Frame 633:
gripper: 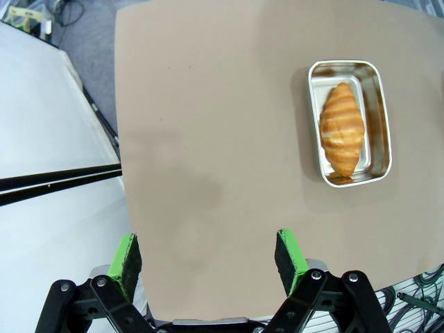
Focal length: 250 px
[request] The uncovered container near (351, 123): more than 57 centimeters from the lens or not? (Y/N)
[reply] N
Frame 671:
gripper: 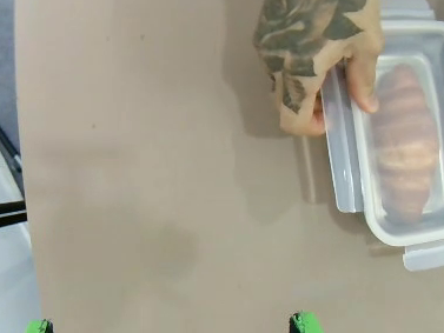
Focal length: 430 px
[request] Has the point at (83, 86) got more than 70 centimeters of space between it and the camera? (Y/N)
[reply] N
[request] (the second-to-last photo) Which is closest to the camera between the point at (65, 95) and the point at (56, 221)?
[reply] the point at (56, 221)
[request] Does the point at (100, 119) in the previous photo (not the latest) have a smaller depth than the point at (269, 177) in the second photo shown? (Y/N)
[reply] N
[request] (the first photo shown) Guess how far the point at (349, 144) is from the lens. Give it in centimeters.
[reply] 34.9 centimeters
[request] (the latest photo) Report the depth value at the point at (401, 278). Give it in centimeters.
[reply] 40.3 centimeters
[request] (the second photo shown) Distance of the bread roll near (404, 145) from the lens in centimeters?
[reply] 36.6 centimeters
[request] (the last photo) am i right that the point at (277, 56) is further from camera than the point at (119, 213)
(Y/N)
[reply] N
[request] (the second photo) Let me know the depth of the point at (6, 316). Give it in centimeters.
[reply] 96.2 centimeters
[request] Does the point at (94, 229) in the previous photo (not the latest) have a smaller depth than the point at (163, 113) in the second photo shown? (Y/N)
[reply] N
